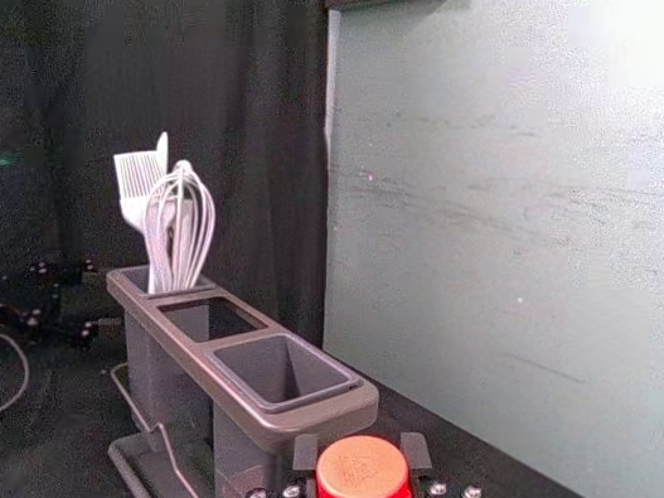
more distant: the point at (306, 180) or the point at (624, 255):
The point at (306, 180).
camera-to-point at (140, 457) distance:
15.5 inches.
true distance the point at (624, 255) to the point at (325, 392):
21.9 inches.
